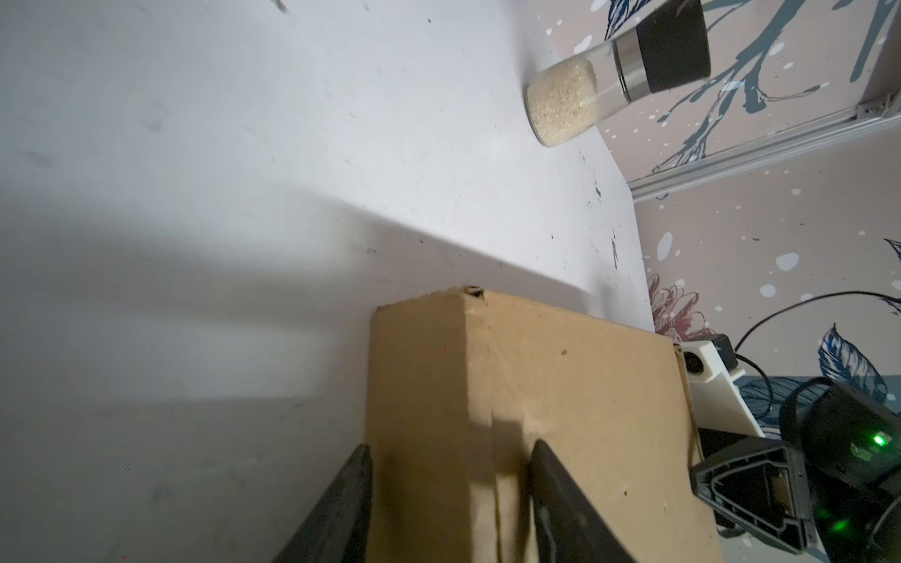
my fingertips and the plain brown cardboard box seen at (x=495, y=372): how far apart in cm? -> 3.0 cm
